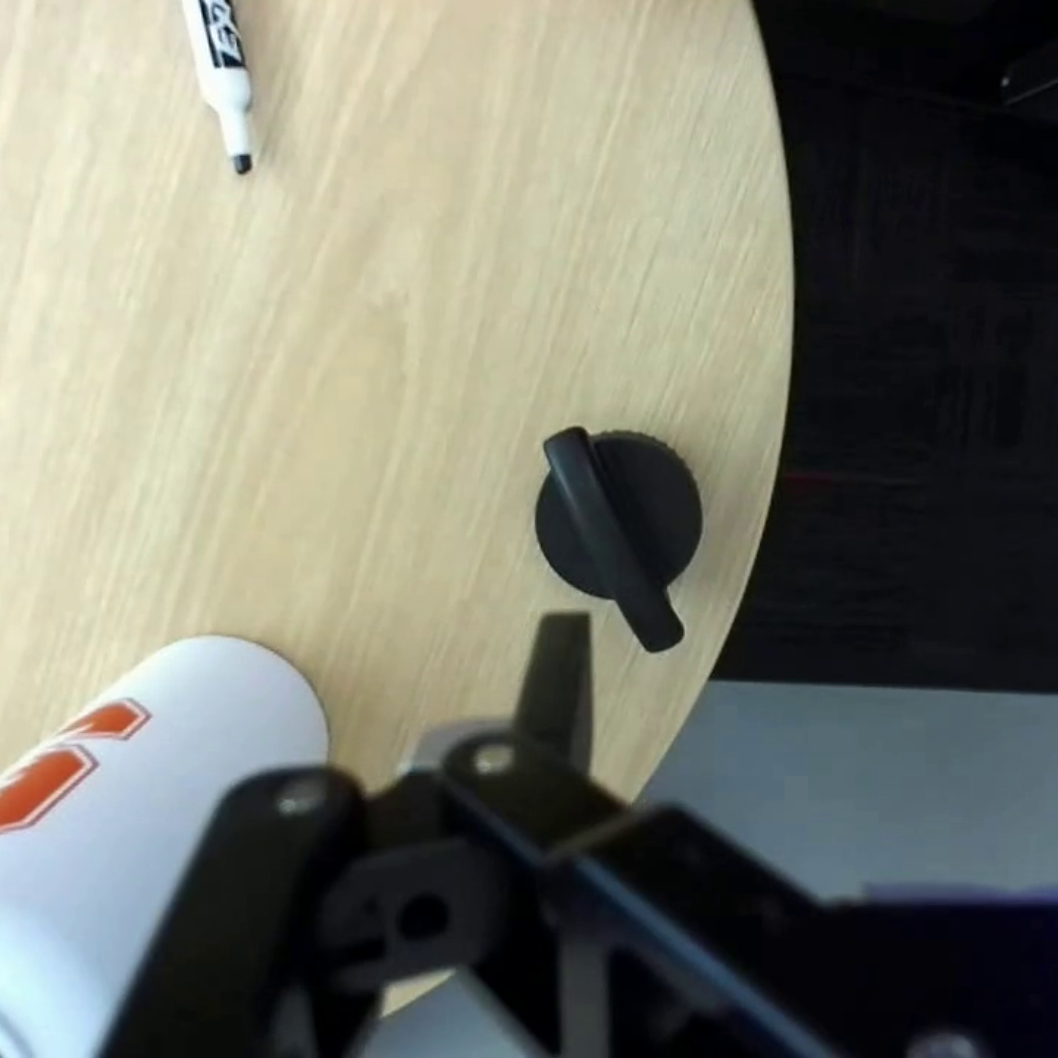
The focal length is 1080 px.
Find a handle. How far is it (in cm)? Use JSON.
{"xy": [598, 504], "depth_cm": 39.1}
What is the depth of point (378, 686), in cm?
47.2
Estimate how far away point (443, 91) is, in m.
0.41
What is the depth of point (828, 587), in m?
1.26
